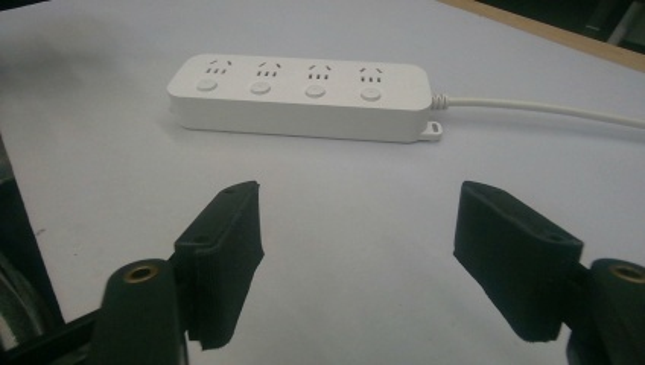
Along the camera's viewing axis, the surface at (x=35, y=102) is 29 cm out.
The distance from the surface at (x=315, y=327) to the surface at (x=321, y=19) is 38 cm.
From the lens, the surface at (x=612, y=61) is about 35 cm away.
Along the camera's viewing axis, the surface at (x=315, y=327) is 16 cm out.
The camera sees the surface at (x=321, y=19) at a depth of 42 cm.
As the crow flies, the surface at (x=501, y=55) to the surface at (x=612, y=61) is 12 cm.
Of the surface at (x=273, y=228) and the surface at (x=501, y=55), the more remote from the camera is the surface at (x=501, y=55).
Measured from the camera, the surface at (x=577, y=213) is 21 cm away.
